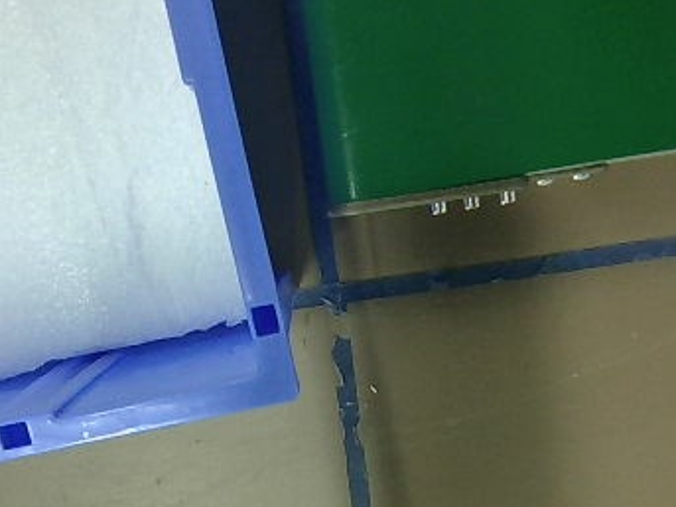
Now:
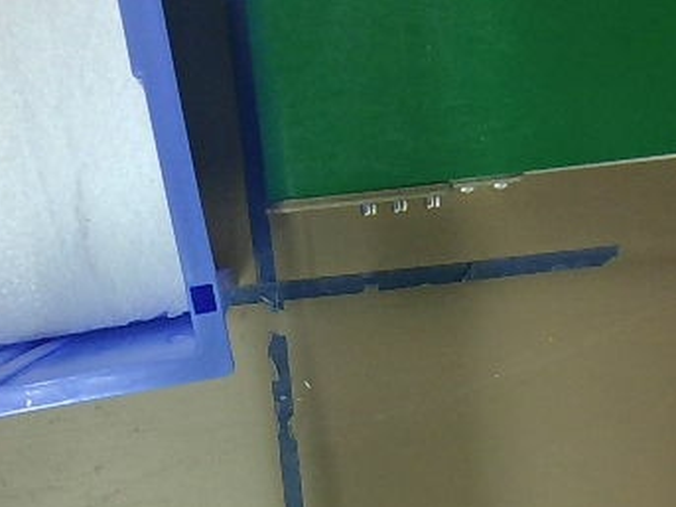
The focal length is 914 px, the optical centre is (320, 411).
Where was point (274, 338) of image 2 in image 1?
[338, 342]
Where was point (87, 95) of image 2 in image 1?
[136, 96]
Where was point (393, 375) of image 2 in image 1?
[464, 378]
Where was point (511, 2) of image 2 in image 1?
out of view
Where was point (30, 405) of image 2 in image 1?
[87, 437]
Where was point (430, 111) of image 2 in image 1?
[503, 100]
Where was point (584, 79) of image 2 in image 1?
[673, 58]
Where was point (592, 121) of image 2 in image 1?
out of view
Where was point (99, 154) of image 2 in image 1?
[150, 158]
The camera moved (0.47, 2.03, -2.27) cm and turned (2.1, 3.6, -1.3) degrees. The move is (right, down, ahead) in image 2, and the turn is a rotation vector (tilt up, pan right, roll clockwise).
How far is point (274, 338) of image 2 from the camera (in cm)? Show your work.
In image 1: (338, 342)
Lens distortion: small
With the camera's turn undone = (338, 342) rotated by (-2.1, -3.6, 1.3) degrees = (282, 375)
Disparity in y = 375 - 338 = 37 px
Pixels from centre = 375 - 411 = -36 px
Depth = (focal length · move down - pixels from centre · move ahead) / disparity = (914 · 2.03 - (-36) · (-2.27)) / 37 = (1855.42 - 81.72) / 37 = 1773.7 / 37 = 47.9 cm
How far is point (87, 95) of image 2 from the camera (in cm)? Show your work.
In image 1: (136, 96)
Lens distortion: small
With the camera's turn undone = (136, 96) rotated by (-2.1, -3.6, 1.3) degrees = (85, 124)
Disparity in y = 124 - 95 = 29 px
Pixels from centre = 124 - 411 = -287 px
Depth = (focal length · move down - pixels from centre · move ahead) / disparity = (914 · 2.03 - (-287) · (-2.27)) / 29 = (1855.42 - 651.49) / 29 = 1203.93 / 29 = 41.5 cm
